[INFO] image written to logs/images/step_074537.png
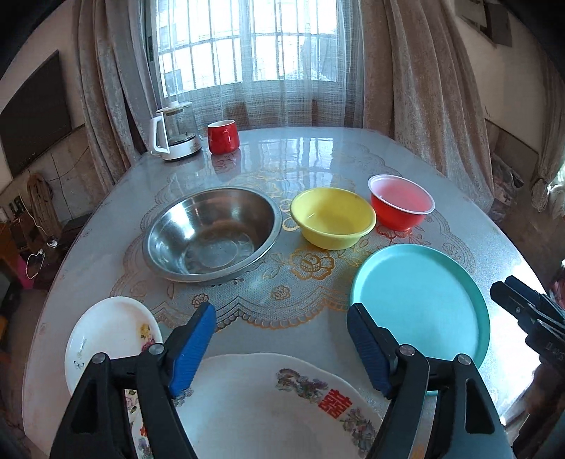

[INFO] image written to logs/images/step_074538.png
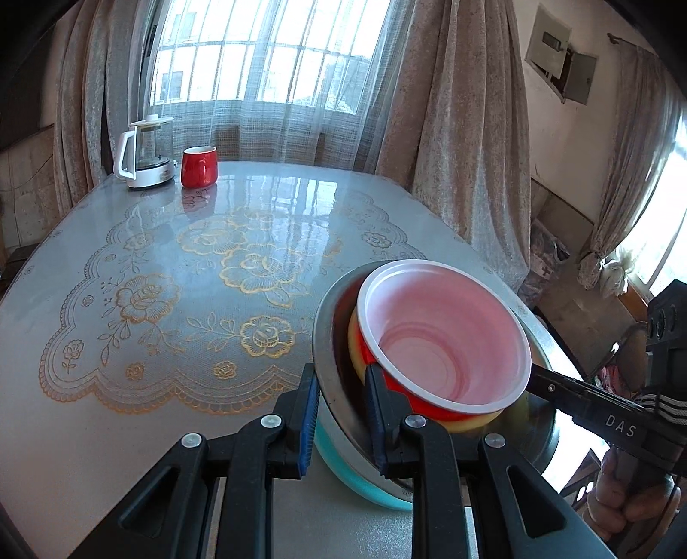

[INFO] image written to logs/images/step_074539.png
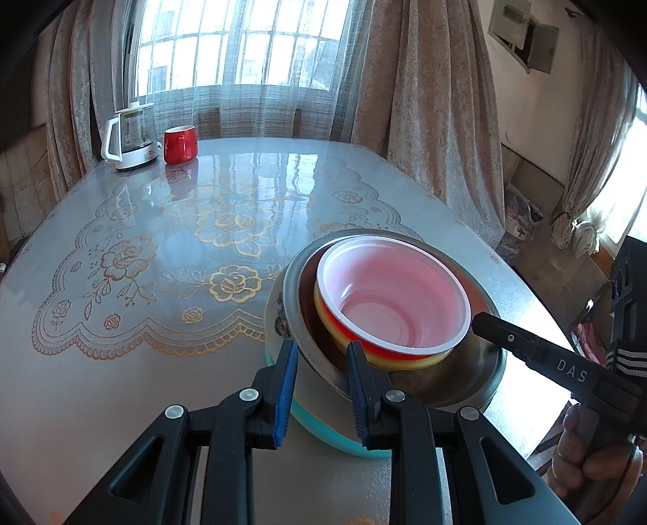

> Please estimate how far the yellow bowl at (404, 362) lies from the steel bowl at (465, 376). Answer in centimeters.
around 6.2 centimetres
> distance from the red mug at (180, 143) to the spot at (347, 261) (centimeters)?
around 52.3 centimetres
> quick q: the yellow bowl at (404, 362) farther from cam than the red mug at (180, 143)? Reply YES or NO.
NO
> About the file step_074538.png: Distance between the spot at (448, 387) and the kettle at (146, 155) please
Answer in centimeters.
around 71.1 centimetres
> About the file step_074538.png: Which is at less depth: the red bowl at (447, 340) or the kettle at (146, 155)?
the red bowl
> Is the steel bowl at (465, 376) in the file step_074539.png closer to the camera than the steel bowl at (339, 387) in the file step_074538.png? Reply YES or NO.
NO
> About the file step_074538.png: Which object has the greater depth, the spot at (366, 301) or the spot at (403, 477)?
the spot at (366, 301)
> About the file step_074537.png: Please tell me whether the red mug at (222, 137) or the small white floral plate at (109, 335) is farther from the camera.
the red mug
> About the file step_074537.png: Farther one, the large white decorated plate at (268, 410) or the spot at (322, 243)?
the spot at (322, 243)
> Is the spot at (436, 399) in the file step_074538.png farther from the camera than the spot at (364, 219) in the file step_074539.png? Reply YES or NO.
NO
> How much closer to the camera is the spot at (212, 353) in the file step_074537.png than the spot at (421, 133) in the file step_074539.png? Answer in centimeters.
61.3 centimetres
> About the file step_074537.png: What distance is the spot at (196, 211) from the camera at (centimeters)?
around 30.2 centimetres
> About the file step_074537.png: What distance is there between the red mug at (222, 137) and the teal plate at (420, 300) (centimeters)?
around 56.5 centimetres
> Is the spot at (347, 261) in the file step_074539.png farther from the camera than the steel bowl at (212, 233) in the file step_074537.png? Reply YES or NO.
NO
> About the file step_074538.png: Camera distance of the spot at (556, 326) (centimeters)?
around 167.3 centimetres
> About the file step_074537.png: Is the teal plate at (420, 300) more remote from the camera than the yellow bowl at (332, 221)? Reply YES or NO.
NO
